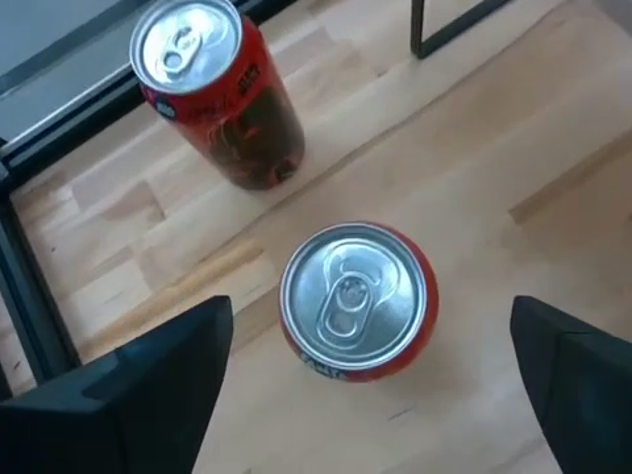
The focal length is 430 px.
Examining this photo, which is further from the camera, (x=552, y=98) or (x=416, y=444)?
(x=552, y=98)

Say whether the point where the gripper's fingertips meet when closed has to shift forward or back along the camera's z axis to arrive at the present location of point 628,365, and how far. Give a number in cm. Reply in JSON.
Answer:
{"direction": "back", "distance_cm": 4.2}

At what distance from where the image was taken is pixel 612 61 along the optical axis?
28.4cm

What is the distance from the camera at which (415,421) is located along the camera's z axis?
0.25 m

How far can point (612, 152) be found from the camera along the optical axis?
270 mm

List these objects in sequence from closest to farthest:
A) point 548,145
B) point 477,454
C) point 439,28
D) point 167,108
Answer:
point 167,108, point 477,454, point 548,145, point 439,28

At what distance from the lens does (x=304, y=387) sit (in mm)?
269

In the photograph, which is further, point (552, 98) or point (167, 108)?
point (552, 98)

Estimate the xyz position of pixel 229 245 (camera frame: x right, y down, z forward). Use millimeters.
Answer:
(-60, 6, 300)

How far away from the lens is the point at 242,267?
11.62 inches

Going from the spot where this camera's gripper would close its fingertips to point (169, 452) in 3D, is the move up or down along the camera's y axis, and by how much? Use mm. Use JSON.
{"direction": "down", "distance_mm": 17}

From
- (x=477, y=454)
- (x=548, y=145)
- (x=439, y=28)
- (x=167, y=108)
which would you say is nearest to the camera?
(x=167, y=108)

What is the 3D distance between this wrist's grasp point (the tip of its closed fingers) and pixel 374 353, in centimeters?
4.8

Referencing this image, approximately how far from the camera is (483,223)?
274 millimetres

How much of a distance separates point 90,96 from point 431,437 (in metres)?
0.34

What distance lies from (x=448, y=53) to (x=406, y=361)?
0.24 metres

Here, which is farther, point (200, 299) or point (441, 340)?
point (200, 299)

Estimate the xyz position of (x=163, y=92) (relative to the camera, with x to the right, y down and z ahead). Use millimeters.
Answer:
(-68, -64, 192)

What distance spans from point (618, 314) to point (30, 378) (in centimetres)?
38.6

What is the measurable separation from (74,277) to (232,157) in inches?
6.59

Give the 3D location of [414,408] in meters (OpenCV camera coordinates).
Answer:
(0.060, 0.104, 0.255)

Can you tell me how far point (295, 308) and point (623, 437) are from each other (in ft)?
0.36

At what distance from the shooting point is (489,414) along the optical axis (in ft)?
0.81

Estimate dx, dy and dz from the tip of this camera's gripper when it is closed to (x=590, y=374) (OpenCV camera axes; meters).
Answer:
(0.035, 0.004, -0.036)

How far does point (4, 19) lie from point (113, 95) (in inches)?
65.11

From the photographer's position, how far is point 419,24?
279 mm

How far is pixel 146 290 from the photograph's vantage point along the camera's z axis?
30.4 centimetres
